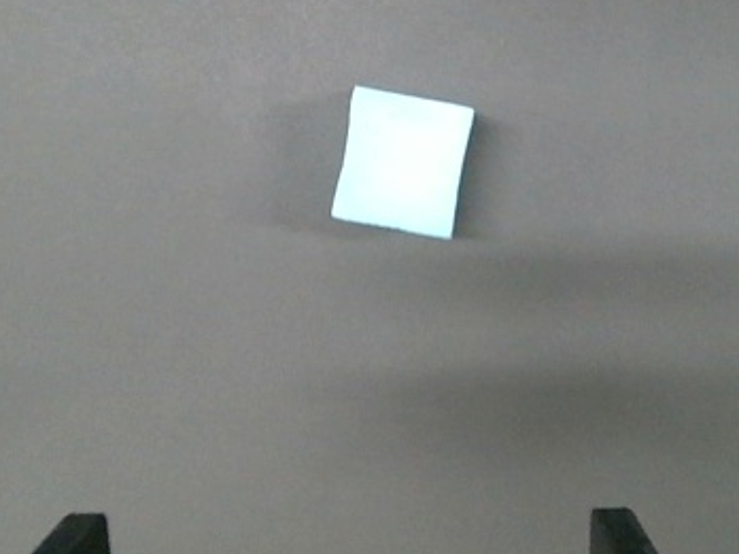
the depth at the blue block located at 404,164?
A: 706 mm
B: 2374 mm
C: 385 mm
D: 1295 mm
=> C
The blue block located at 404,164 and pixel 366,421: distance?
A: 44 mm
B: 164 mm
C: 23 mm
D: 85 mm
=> B
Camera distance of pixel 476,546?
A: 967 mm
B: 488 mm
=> B
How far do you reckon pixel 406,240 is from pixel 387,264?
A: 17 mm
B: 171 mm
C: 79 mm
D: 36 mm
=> A
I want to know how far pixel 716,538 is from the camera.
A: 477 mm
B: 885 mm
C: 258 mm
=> A
